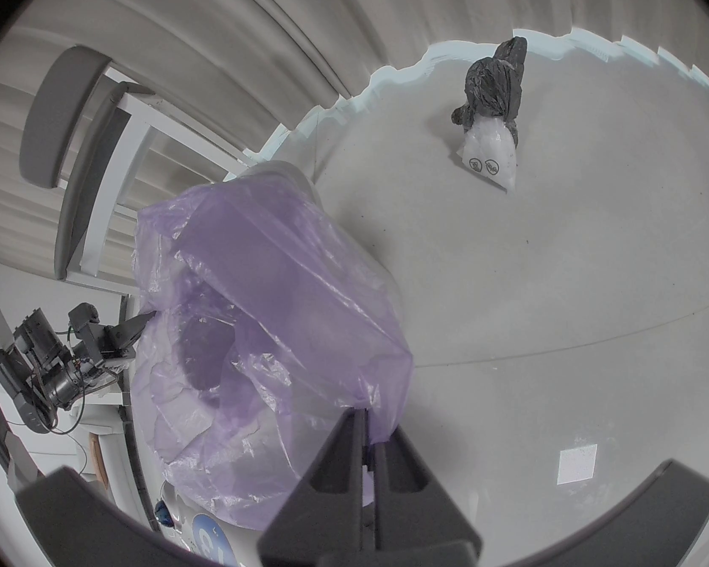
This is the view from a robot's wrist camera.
Depth reading at the spot at column 478, row 184 (mm)? Roughly is fine. Spell it out.
=> three hundred twelve millimetres
Depth reading at the spot at column 448, row 431 (mm)? Roughly is fine. Spell it out.
=> two hundred fifty-three millimetres
Depth reading at the spot at column 471, row 196 (mm)? Roughly is fine. Spell it out.
=> three hundred fifteen millimetres
Depth reading at the spot at column 501, row 128 (mm)? Roughly is fine. Spell it out.
=> two hundred thirty-two millimetres
Depth reading at the spot at column 274, row 119 (mm)? Roughly is fine. Spell it out.
=> six hundred forty-three millimetres
Depth reading at the spot at column 434, row 206 (mm)? Roughly is fine. Spell it out.
=> three hundred forty-four millimetres
In this image, is the spot at column 458, row 303 over 200 millimetres away from the camera? Answer yes or no.
=> yes
I need the actual distance from the spot at column 501, row 128 to the spot at column 458, row 303, not the on-screen one. Answer in mm. Roughly is fine. Spell it out.
=> two hundred sixty-one millimetres
